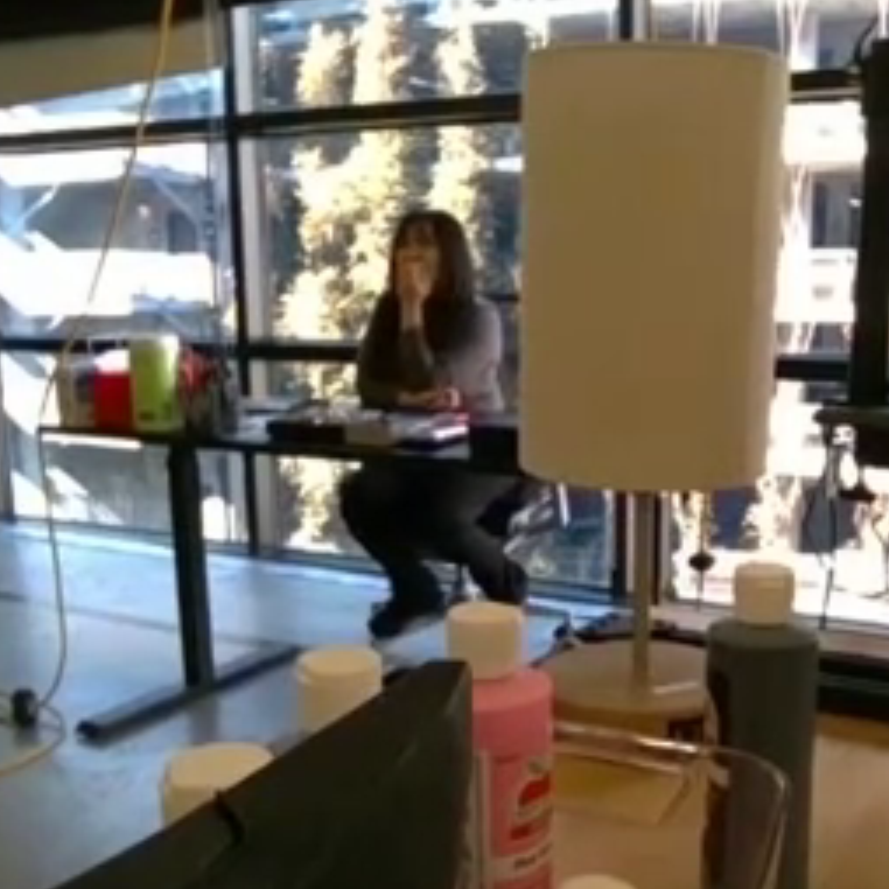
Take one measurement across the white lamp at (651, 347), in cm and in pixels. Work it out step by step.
True size ≈ 38.5 cm
Edge pixels: (647, 715), (655, 43)
Apparent size = √((655 - 647)² + (715 - 43)²) = 672 px
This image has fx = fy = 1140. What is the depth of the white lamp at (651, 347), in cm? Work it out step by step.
Depth = focal length × true size / apparent size = 1140 × 38.5 / 672 = 65.3 cm
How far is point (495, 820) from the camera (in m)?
0.41
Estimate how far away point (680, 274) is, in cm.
62.7
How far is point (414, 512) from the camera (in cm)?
287.9
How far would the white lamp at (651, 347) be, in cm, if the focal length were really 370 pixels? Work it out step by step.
Depth = focal length × true size / apparent size = 370 × 38.5 / 672 = 21.2 cm
